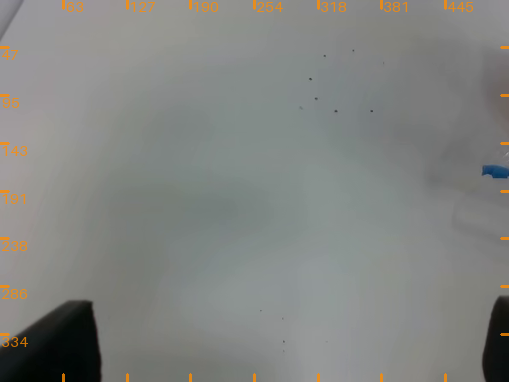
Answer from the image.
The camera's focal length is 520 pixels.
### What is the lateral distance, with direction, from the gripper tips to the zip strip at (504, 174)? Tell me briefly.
Best guess: 7.4 in right.

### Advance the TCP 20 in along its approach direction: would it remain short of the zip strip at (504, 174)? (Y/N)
N

